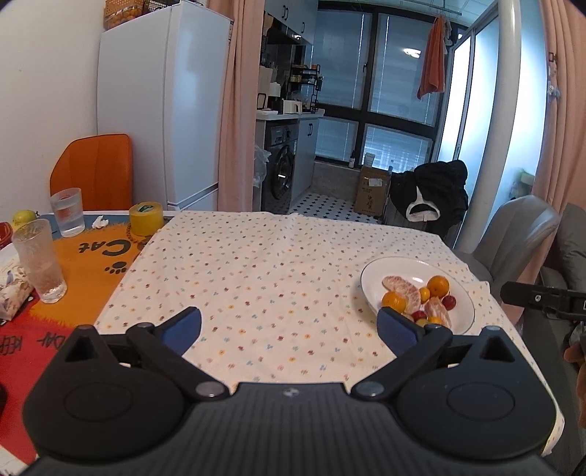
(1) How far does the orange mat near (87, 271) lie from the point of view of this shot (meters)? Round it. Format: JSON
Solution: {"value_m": 0.41}
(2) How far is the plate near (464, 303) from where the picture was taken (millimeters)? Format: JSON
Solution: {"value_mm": 395}
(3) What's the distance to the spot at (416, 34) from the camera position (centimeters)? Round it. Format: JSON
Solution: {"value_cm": 196}
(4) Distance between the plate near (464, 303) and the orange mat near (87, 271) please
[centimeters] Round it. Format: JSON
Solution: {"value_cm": 69}
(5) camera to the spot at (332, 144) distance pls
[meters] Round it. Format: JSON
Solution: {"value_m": 2.88}
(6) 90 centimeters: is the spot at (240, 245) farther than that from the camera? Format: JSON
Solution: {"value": false}
